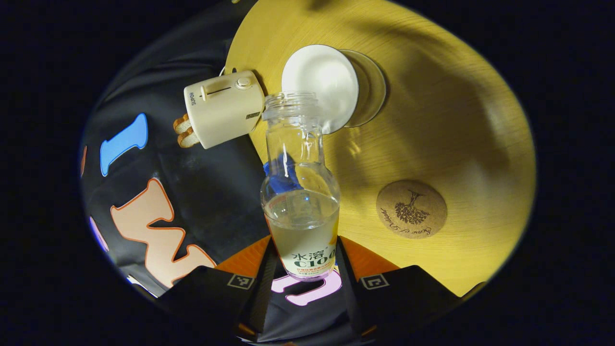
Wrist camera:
| the bottle measured width | 5 cm. |
| the bottle distance from lens | 9 cm. |
| the cork coaster distance from viewpoint | 15 cm. |
